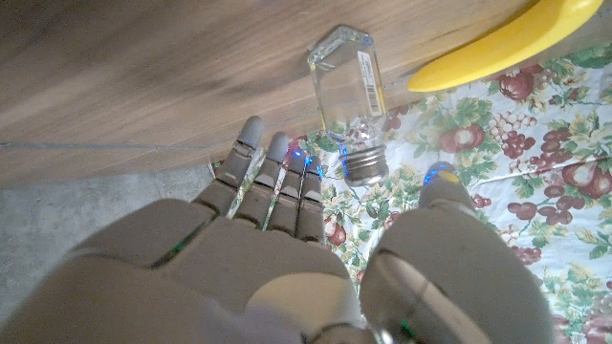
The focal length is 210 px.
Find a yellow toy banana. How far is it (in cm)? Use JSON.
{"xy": [506, 43], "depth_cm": 19.9}
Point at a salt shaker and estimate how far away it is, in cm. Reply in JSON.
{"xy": [346, 105], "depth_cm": 14.0}
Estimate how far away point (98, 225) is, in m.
0.42
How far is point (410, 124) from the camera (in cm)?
55.5
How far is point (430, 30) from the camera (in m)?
0.17
